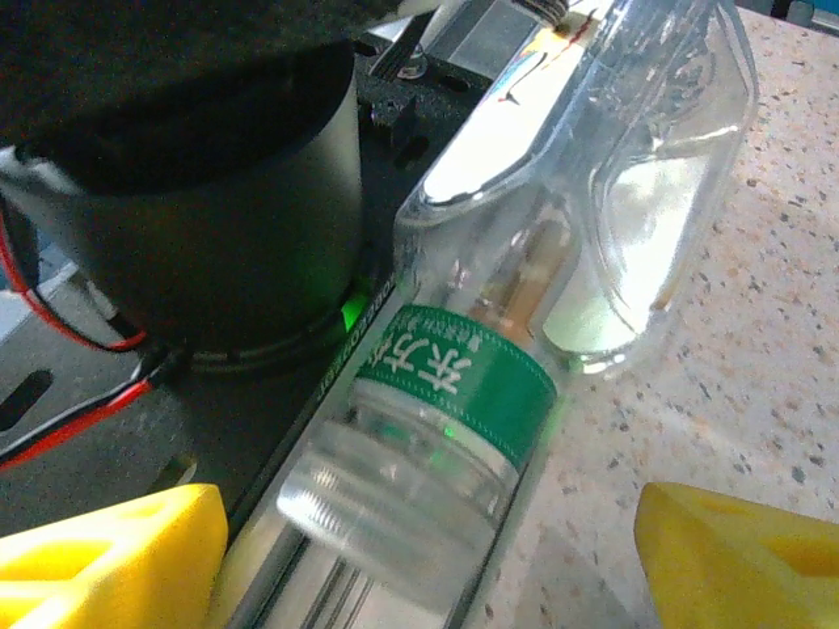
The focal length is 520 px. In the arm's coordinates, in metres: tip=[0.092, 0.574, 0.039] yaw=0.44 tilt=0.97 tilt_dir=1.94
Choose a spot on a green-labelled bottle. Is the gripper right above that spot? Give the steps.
Green-labelled bottle: pixel (451, 393)
Going straight down, the gripper lands at: (429, 510)
Gap right in the picture ≈ 0.004 m
Gap up in the picture ≈ 0.019 m
Picture right, in the arm's axes = (cos(yaw), sin(yaw)) = (cos(0.44), sin(0.44)) = (0.905, 0.426)
Picture up, in the arm's axes = (-sin(yaw), cos(yaw)) = (-0.426, 0.905)
Move = gap right × picture right + gap up × picture up = 0.004 × (0.905, 0.426) + 0.019 × (-0.426, 0.905) = (-0.004, 0.019) m
Goal = tip + move = (0.092, 0.574) + (-0.004, 0.019) = (0.088, 0.593) m
Length of the move = √((-0.004)² + 0.019²) = 0.019 m
Lined up (within 0.02 m)? 0.019 < 0.02, so yes
